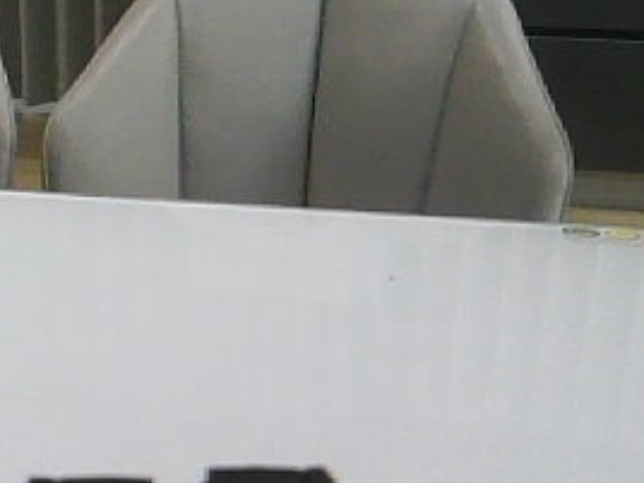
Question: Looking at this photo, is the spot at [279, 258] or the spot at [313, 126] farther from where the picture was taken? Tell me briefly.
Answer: The spot at [313, 126] is the farther one.

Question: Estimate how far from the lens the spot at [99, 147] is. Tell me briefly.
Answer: Roughly 110.4 cm from the viewpoint.

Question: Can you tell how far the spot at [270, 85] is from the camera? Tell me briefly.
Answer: The spot at [270, 85] sits about 117.5 cm away.

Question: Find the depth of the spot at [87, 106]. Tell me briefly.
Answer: I'd say 109.9 cm.

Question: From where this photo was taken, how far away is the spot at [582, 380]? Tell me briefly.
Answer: Somewhere near 64.7 cm.

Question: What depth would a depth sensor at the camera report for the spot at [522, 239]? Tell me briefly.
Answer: The spot at [522, 239] sits about 85.6 cm away.

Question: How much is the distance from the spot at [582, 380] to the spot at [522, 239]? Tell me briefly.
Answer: Just about 22.2 cm.

